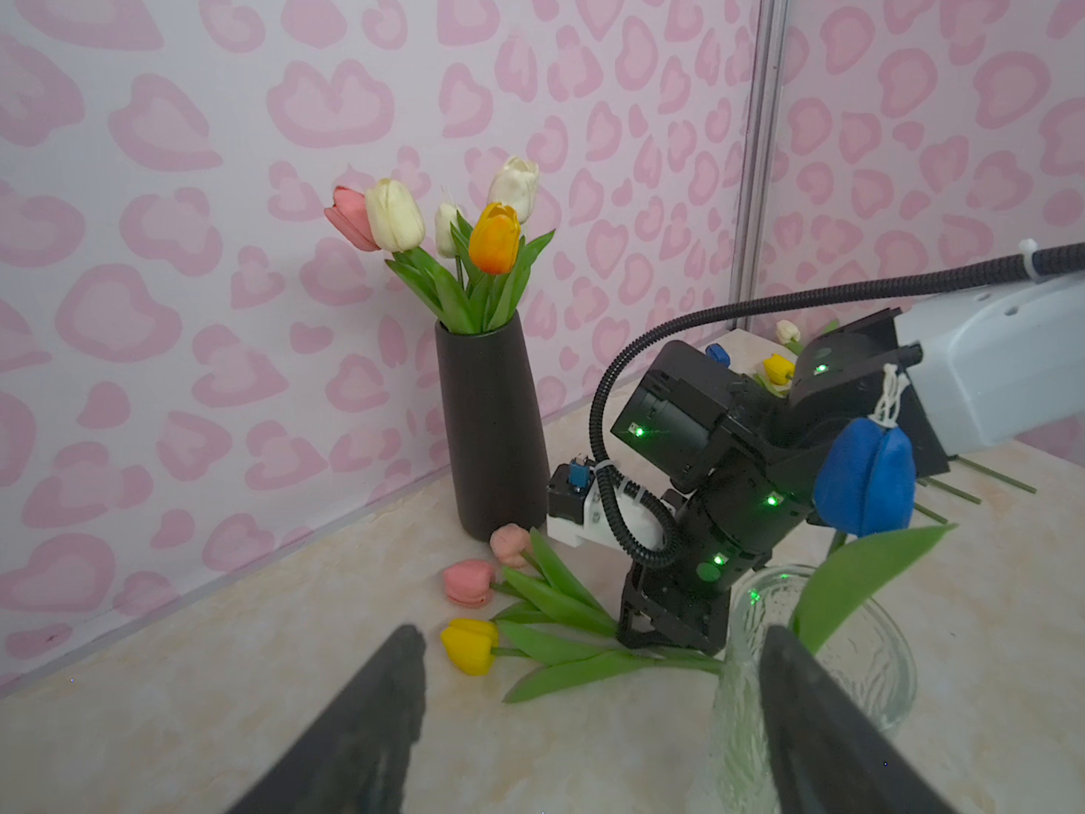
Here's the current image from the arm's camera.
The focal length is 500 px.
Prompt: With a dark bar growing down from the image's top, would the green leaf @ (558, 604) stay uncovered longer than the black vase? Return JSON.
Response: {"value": "yes"}

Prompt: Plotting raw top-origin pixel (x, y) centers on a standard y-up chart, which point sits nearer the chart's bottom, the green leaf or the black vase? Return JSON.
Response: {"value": "the black vase"}

